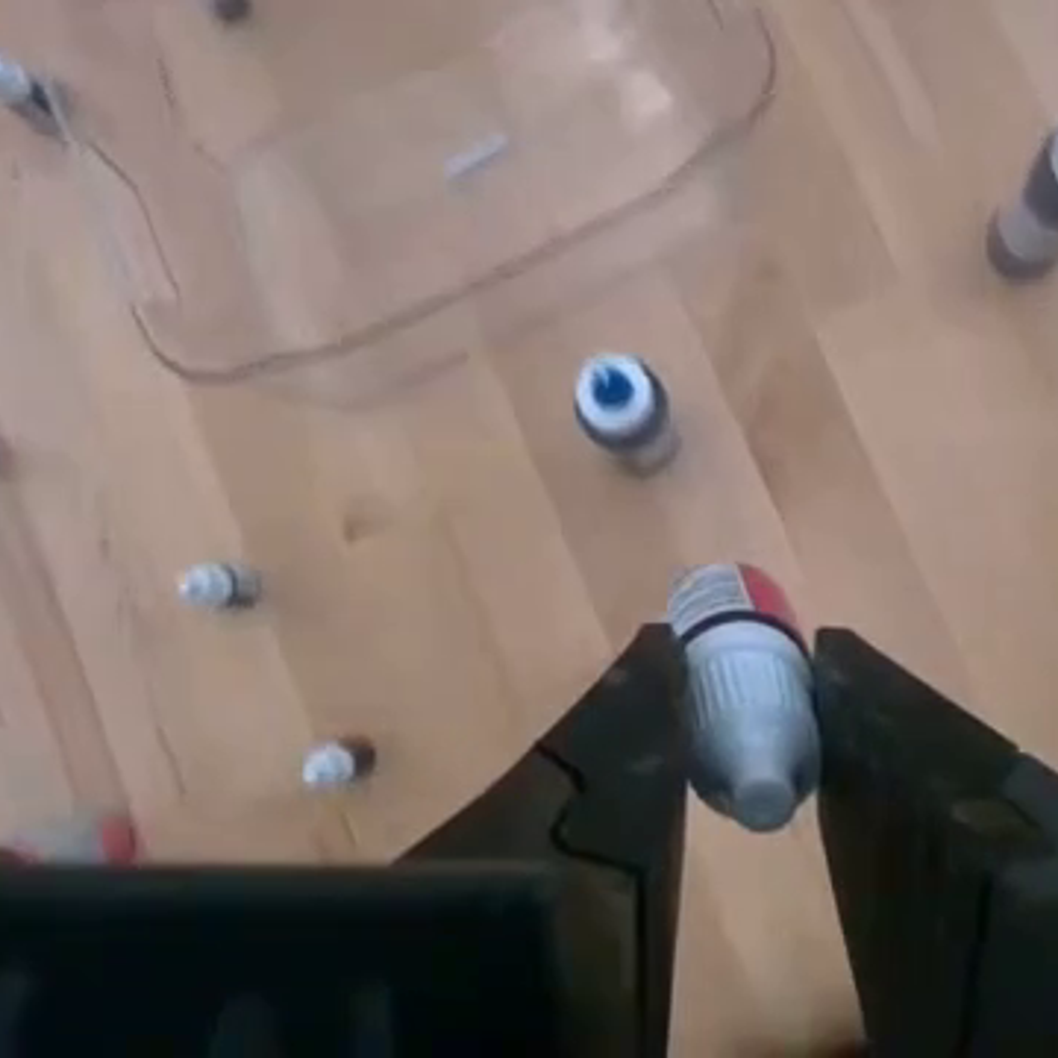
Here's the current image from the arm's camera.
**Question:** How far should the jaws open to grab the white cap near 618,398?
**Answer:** 2.9 centimetres

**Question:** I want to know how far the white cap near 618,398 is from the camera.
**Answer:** 35.4 centimetres

